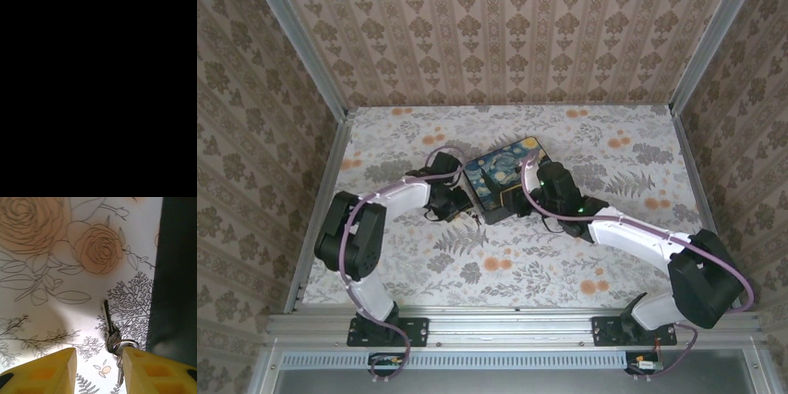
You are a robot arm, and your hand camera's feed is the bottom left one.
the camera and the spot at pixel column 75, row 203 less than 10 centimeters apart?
Yes.
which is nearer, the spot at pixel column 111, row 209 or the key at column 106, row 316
spot at pixel column 111, row 209
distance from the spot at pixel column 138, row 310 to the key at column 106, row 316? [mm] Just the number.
25
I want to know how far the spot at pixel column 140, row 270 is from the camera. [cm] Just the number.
10.3
